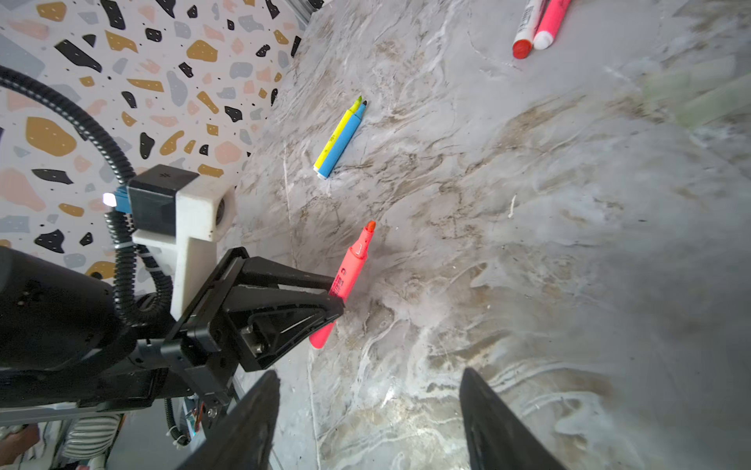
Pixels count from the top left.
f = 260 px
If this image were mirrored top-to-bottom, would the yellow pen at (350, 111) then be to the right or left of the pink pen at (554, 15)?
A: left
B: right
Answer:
A
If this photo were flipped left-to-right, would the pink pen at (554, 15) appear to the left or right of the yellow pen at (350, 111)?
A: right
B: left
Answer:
B
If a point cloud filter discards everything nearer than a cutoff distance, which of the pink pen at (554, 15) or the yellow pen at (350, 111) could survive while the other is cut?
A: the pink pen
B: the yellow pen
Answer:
B
